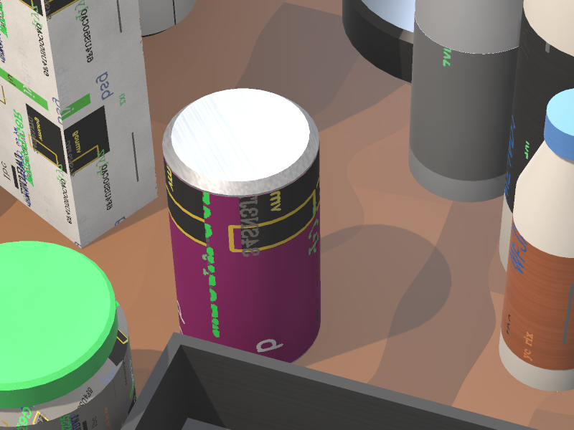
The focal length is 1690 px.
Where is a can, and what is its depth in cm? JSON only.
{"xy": [245, 221], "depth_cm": 69.8}
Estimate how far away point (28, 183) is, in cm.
83.7
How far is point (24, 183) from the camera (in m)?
0.840
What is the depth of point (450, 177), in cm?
84.1
